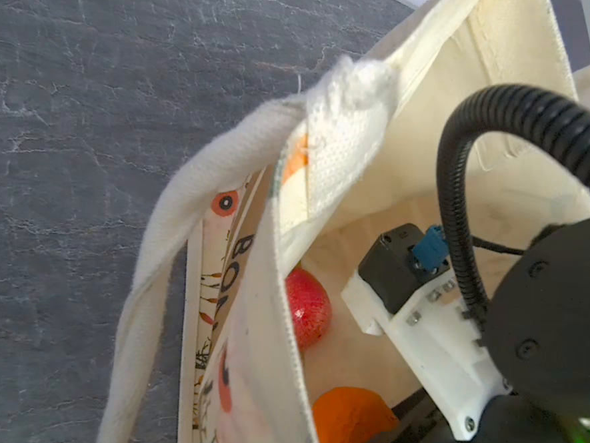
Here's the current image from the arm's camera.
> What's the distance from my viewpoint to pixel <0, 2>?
~39.0 cm
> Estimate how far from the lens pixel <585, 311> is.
~10.8 cm
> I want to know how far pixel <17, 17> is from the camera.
~39.1 cm
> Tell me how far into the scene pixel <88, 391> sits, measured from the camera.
~30.4 cm
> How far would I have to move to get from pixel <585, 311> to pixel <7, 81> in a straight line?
~40.7 cm
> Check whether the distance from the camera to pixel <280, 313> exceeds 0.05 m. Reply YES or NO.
YES
